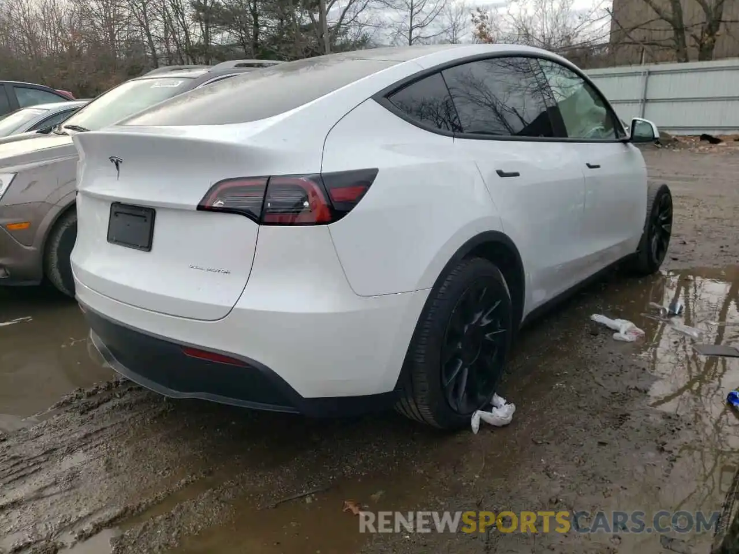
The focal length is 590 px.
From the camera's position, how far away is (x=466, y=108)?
9.10 feet

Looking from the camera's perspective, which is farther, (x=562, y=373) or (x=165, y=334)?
(x=562, y=373)

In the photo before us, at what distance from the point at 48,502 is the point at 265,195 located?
1525mm

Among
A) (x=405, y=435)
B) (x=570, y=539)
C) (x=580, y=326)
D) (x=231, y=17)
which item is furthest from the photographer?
(x=231, y=17)

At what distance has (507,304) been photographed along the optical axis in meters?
2.80

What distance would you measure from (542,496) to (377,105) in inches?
65.3

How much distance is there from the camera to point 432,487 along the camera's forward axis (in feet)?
7.73

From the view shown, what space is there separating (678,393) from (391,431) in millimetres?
1536

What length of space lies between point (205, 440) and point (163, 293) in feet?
2.92

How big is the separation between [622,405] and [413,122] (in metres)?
1.75

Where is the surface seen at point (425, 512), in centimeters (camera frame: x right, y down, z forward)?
(21, 89, 222)

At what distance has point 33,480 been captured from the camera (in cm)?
247

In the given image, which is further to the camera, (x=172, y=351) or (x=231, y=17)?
(x=231, y=17)

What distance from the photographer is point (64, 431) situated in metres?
2.83

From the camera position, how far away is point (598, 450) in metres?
2.57

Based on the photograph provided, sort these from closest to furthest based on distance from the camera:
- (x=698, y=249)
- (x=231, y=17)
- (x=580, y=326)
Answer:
(x=580, y=326)
(x=698, y=249)
(x=231, y=17)

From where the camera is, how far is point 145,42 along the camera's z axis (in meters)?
30.9

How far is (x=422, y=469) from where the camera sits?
2.47 m

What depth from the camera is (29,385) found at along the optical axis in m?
3.29

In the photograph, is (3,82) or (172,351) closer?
(172,351)

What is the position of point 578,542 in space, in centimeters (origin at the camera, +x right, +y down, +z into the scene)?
(73, 93, 206)

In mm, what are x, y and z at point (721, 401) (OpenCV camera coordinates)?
(1772, 625, 2963)

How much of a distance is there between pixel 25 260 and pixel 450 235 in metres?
3.19
